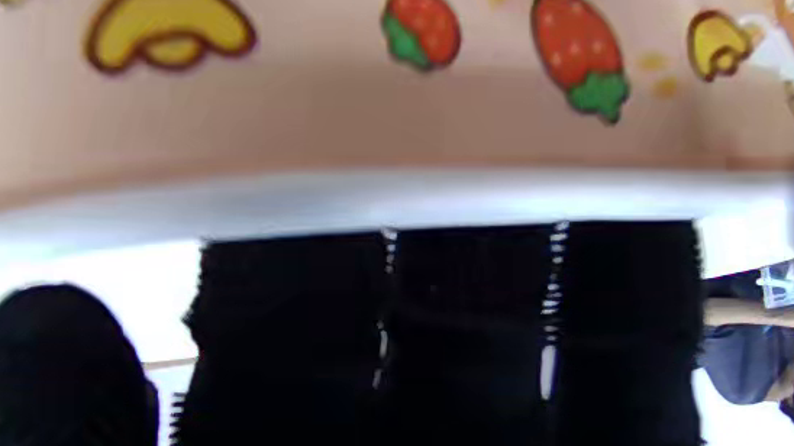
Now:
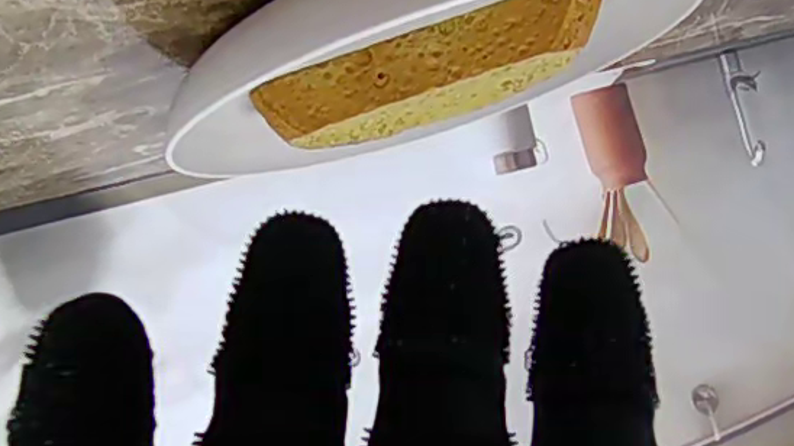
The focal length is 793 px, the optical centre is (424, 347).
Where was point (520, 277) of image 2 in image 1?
out of view
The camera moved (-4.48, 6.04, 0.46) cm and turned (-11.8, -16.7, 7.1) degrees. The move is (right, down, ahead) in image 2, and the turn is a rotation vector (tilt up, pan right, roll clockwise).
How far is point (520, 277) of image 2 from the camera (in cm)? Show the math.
Same point in image 1: out of view, so can't triangulate
Depth by eye ~ 75.8 cm
